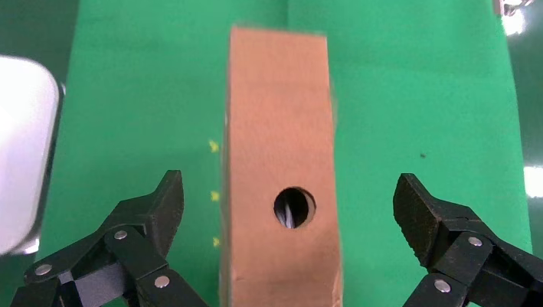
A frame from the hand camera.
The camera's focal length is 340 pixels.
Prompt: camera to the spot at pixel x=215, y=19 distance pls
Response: 0.454 m

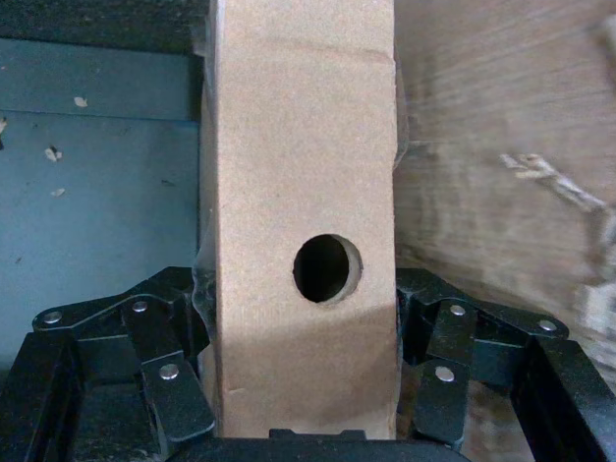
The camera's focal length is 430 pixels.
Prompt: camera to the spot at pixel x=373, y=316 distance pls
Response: 0.122 m

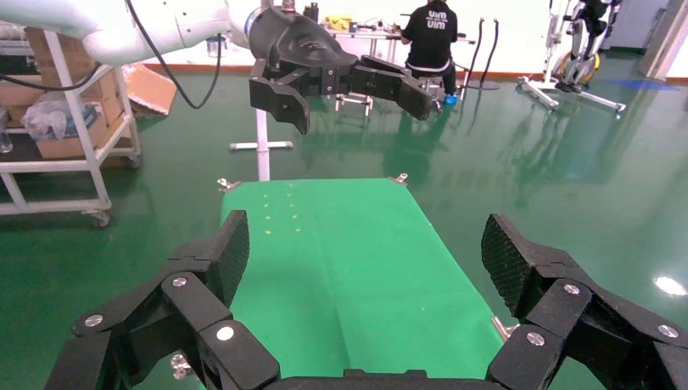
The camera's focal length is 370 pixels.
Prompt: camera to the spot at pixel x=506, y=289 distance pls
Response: 0.128 m

